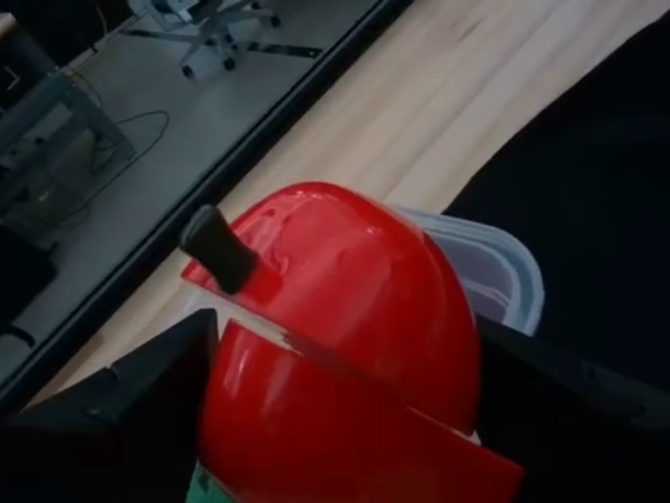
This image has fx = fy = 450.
If the red toy apple at (332, 322) slid steadily rightward across the picture while the dark stem at (218, 252) stayed put, would their side-to-side gap shrink at first?
Answer: no
Leave the leftmost of the two items and take the other. Which one gets taken, the red toy apple at (332, 322) or the dark stem at (218, 252)?
Answer: the red toy apple
